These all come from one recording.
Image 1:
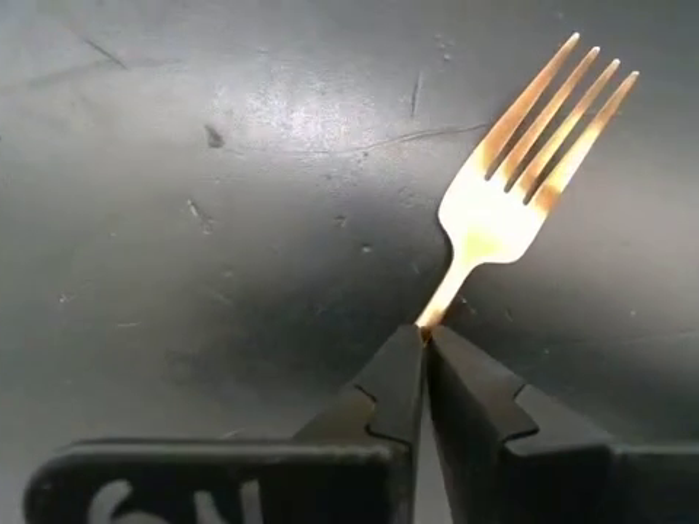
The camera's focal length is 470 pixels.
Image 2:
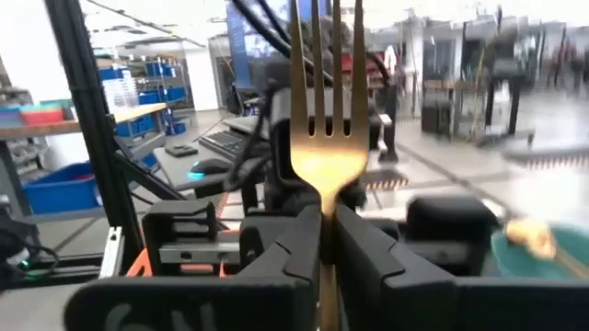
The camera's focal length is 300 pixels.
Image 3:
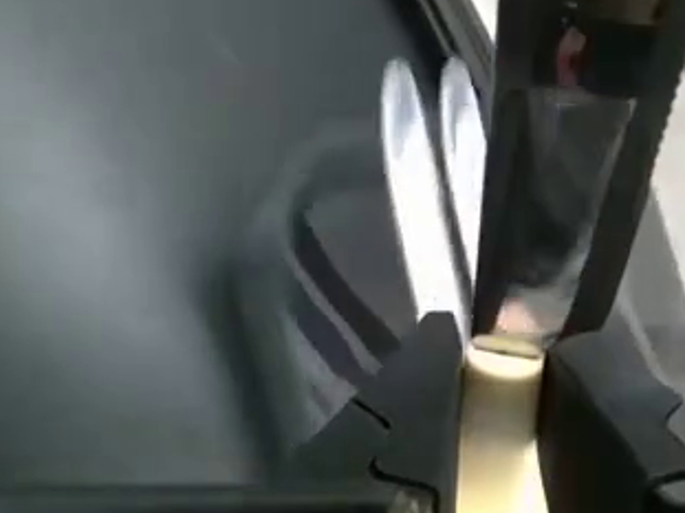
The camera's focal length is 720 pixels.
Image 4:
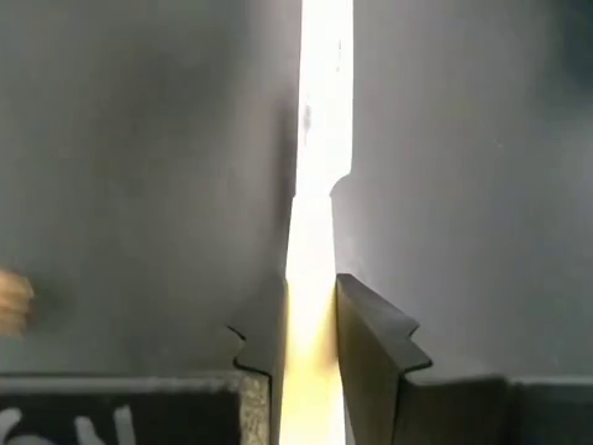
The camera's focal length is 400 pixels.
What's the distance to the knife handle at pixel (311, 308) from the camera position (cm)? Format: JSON {"answer_cm": 9.3}
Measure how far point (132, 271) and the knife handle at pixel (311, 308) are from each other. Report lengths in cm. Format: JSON {"answer_cm": 9.6}
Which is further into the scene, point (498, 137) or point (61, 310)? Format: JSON {"answer": "point (498, 137)"}
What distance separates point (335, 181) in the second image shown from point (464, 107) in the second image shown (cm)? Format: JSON {"answer_cm": 460.0}
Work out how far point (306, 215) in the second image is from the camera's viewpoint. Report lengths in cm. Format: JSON {"answer_cm": 9.5}
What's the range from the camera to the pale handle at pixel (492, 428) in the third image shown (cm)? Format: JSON {"answer_cm": 8.9}
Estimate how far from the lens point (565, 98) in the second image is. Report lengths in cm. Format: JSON {"answer_cm": 389.8}
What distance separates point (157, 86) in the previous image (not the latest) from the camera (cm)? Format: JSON {"answer_cm": 26.8}
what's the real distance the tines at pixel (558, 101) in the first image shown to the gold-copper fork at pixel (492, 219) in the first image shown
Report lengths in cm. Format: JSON {"answer_cm": 3.3}
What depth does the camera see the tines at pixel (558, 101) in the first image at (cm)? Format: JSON {"answer_cm": 11.4}
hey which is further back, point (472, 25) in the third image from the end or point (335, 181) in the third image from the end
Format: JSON {"answer": "point (472, 25) in the third image from the end"}
